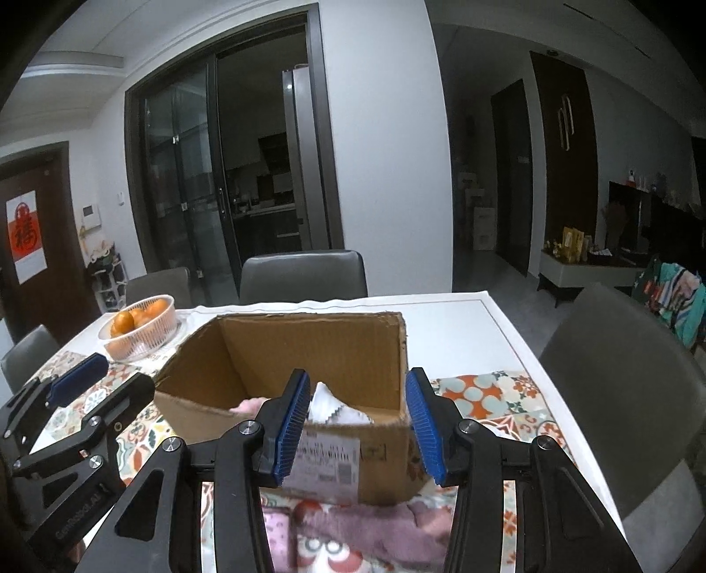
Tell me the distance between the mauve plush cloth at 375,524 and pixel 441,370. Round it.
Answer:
27 cm
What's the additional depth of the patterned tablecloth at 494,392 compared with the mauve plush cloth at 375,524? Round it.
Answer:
17 cm
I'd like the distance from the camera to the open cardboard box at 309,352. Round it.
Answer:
31 cm
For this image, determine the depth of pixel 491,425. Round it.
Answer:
29 cm
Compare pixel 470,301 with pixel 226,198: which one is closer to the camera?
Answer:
Pixel 470,301
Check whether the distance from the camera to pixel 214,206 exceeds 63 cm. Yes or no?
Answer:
Yes
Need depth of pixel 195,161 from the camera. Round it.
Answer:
136 cm
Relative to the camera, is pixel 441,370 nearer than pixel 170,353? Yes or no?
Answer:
Yes
